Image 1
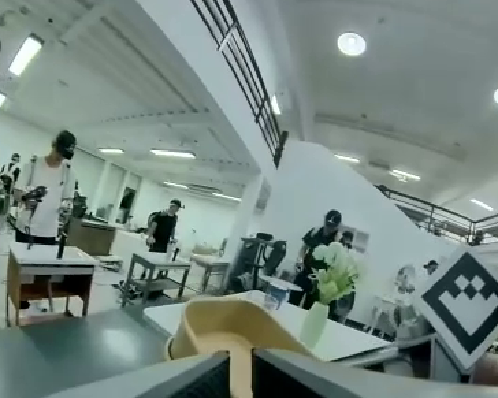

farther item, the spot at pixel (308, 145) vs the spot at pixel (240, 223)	The spot at pixel (308, 145).
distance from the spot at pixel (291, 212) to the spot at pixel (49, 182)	4.2 m.
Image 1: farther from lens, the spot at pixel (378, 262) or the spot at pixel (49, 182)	The spot at pixel (378, 262).
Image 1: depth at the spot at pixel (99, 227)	3.4 m.
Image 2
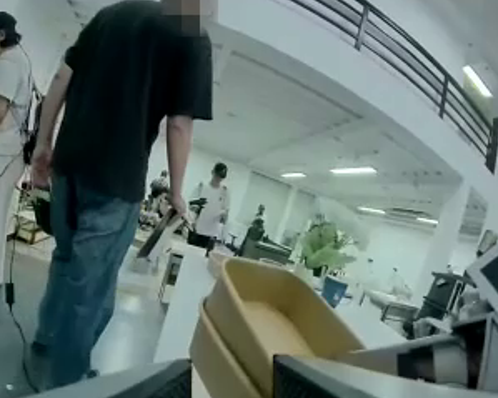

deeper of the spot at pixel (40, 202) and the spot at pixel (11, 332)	The spot at pixel (40, 202).
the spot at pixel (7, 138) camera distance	1.0 m.
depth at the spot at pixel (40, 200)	1.2 m.
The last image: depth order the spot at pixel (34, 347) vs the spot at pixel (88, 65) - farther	The spot at pixel (34, 347).
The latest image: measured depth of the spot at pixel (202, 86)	0.8 m.
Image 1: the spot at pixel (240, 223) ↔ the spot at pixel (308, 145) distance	2.7 m.
